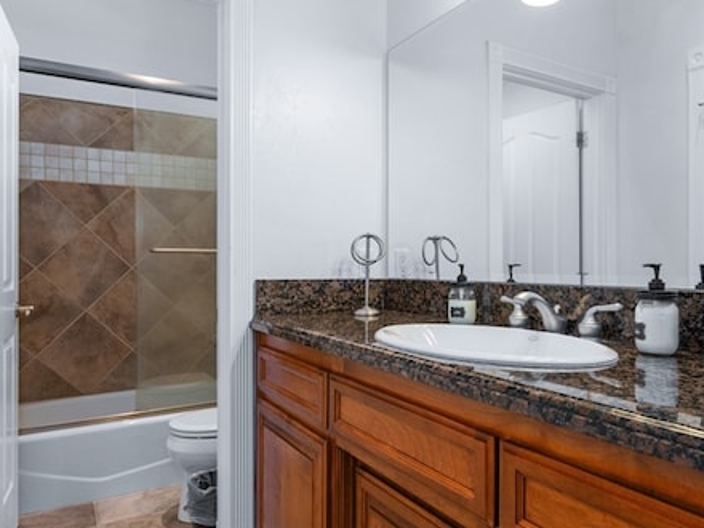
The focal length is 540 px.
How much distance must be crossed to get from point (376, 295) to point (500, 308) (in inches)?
22.4

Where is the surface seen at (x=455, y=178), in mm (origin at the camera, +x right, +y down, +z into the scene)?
(355, -293, 1843)

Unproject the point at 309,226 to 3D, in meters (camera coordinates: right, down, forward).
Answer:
(-0.15, -0.13, 1.94)

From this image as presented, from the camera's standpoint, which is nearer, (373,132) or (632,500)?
(632,500)

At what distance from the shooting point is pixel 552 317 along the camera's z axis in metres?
1.32

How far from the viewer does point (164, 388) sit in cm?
308

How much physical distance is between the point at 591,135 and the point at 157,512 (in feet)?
7.07

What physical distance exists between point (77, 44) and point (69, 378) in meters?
1.70

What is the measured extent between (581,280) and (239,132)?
3.76 ft

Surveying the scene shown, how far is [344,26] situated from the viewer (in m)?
2.02

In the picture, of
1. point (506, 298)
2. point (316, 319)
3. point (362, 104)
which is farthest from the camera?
point (362, 104)

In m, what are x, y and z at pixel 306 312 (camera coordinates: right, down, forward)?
(-0.16, 0.17, 1.90)

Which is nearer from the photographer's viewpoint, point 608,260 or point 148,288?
point 608,260

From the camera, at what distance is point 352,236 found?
2039 mm

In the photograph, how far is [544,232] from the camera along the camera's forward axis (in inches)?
59.6

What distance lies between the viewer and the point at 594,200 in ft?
4.44

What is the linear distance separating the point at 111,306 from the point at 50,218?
0.55m

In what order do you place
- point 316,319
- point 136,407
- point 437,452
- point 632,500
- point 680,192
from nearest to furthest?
point 632,500 < point 437,452 < point 680,192 < point 316,319 < point 136,407

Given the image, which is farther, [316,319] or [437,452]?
[316,319]

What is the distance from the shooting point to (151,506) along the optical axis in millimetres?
2347

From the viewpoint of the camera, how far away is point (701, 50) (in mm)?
1107

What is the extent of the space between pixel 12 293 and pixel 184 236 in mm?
1241

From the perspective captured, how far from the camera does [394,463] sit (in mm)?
1046
